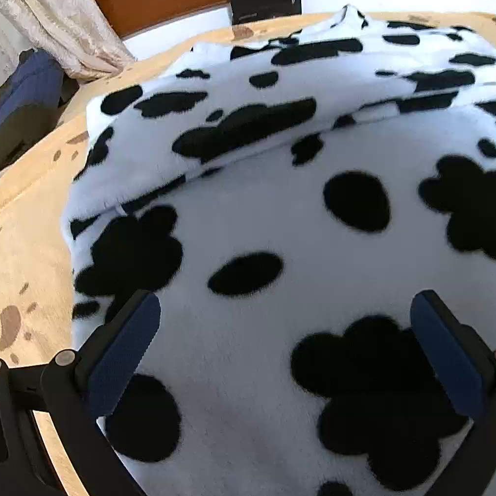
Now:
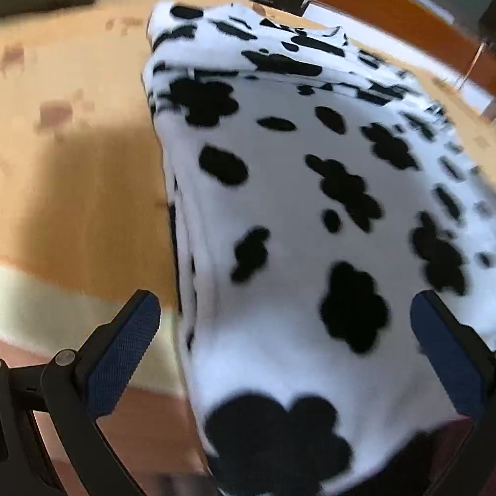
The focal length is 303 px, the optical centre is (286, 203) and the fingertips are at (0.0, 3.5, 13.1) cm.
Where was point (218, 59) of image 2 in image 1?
[140, 176]
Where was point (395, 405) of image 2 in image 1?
out of view
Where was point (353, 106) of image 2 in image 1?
[399, 136]
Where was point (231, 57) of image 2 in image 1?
[159, 160]
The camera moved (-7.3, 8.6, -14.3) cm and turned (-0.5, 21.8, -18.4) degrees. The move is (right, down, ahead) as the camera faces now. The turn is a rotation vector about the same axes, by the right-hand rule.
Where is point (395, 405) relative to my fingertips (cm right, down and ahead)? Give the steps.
Match in image 1: out of view, so can't triangulate
Estimated depth ~ 13.2 cm
Right of the camera ~ 6.0 cm
Down from the camera ~ 11.1 cm
Offset = (right, down, depth) - fingertips = (6.0, 11.1, 13.2) - (0.0, 3.5, 13.1) = (6.0, 7.6, 0.1) cm
Between the fingers? no
